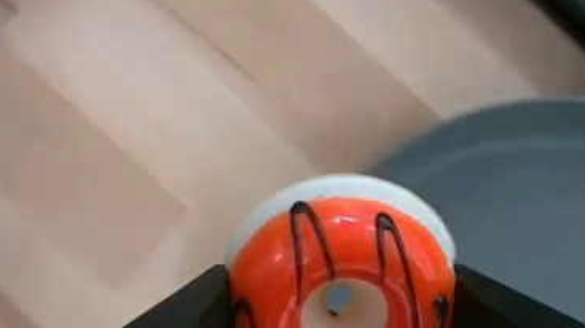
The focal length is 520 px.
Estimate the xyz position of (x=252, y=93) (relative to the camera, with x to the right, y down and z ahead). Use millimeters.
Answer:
(-15, -26, 194)

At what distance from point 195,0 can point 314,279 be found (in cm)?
13.7

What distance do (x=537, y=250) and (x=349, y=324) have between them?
120 mm

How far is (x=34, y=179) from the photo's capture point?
197 millimetres

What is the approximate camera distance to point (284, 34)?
0.636ft

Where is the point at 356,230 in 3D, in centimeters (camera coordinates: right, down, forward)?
(1.1, 1.2, 9.2)

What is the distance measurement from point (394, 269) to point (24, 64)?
0.168 metres

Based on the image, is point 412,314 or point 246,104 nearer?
point 412,314

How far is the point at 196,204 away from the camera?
19.5 cm

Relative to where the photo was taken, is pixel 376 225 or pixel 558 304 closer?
pixel 376 225

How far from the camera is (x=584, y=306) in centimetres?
18.6

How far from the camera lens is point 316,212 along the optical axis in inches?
3.66

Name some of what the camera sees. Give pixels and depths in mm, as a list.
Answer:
- orange donut (340, 308): 97 mm

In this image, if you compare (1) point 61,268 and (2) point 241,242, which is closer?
(2) point 241,242

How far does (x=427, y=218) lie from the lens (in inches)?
3.83

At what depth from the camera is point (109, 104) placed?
7.72 inches

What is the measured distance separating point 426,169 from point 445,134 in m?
0.016

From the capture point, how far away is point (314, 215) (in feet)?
0.304
